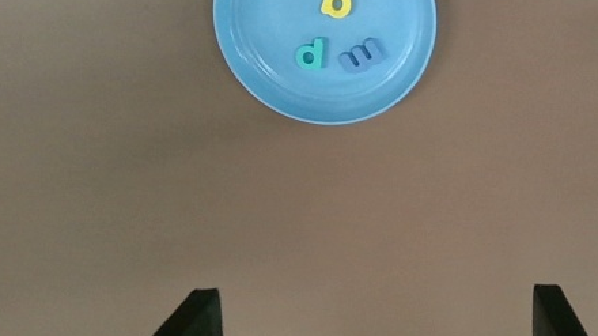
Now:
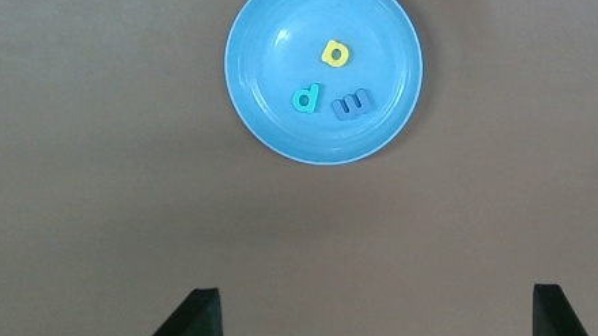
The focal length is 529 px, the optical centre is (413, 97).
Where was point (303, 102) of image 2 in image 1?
[308, 59]
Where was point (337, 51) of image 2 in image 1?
[338, 0]
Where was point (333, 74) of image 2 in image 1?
[337, 25]
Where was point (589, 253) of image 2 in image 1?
out of view
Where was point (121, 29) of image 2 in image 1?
out of view
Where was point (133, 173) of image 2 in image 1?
[138, 148]
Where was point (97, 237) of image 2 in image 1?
[115, 213]
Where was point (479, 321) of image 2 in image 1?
[510, 253]
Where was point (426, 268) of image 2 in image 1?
[454, 210]
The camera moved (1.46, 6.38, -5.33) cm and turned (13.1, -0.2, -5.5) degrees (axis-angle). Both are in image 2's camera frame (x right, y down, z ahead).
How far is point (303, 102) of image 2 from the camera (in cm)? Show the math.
In image 1: (308, 59)
Lens distortion: small
With the camera's turn undone = (308, 59) rotated by (-13.1, 0.2, 5.5) degrees = (307, 171)
Shift in y = 171 - 102 = 69 px
Pixels from centre = 171 - 97 = 74 px
Depth = (focal length * move down - pixels from centre * move ahead) / shift = (529 * 6.38 - 74 * (-5.33)) / 69 = (3375.02 - (-394.42)) / 69 = 3769.44 / 69 = 54.6 cm
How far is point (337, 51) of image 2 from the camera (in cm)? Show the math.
In image 1: (338, 0)
Lens distortion: small
With the camera's turn undone = (338, 0) rotated by (-13.1, 0.2, 5.5) degrees = (345, 115)
Shift in y = 115 - 51 = 64 px
Pixels from centre = 115 - 97 = 18 px
Depth = (focal length * move down - pixels from centre * move ahead) / shift = (529 * 6.38 - 18 * (-5.33)) / 64 = (3375.02 - (-95.94)) / 64 = 3470.96 / 64 = 54.2 cm
